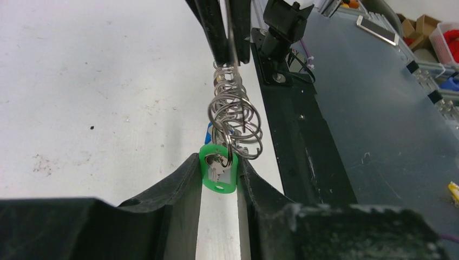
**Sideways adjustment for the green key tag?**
3 millimetres right

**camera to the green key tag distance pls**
138 millimetres

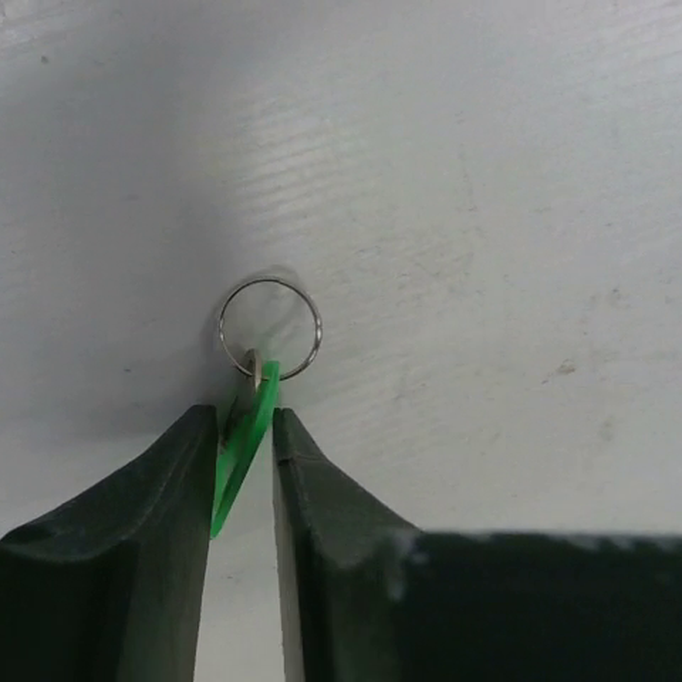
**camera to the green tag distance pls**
153 millimetres

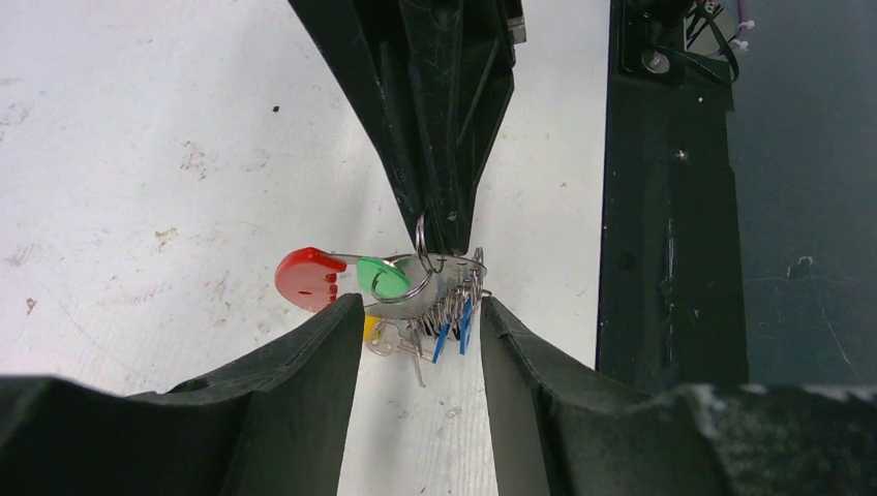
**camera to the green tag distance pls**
169 millimetres

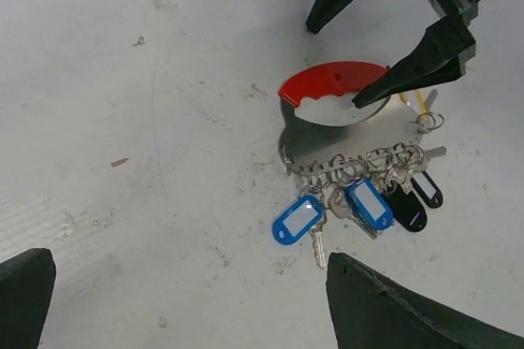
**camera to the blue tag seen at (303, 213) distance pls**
355 millimetres

